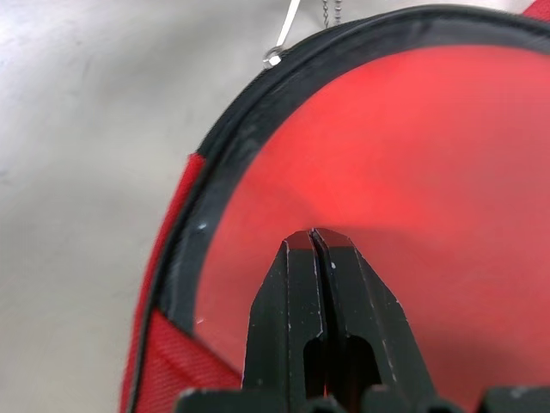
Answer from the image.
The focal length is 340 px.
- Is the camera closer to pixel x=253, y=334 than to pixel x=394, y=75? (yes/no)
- Yes.
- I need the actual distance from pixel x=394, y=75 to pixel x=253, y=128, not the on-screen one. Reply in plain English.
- About 2.1 in, straight-line.
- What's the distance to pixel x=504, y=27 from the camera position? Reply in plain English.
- 4.7 in from the camera.
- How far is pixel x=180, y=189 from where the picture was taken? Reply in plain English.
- Close to 4.0 in.
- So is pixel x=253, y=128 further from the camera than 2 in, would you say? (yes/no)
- Yes.
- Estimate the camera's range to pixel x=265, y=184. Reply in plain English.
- Its depth is about 4.3 in.
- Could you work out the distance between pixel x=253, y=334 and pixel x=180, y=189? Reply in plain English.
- Somewhere around 2.1 in.
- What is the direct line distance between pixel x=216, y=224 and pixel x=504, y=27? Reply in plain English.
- ~4.8 in
